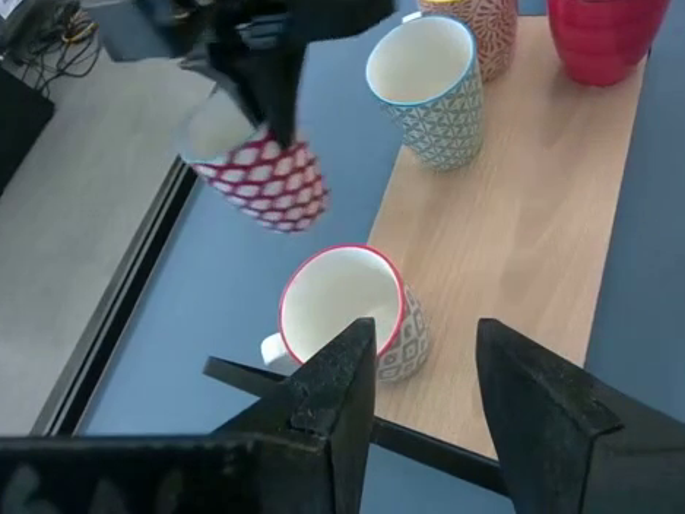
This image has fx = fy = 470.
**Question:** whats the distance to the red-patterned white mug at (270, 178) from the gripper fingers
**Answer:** From the end effector fingertips to the red-patterned white mug at (270, 178) it is 10.3 inches.

